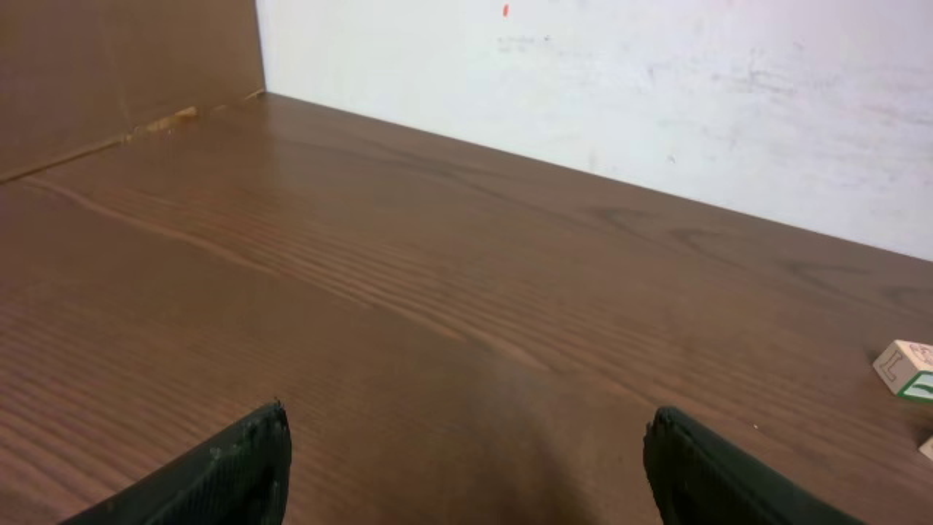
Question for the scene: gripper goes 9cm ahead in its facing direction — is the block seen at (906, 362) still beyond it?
yes
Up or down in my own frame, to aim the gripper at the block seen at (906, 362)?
Shift down.
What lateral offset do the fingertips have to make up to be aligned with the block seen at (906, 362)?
It comes to 31.3cm right.
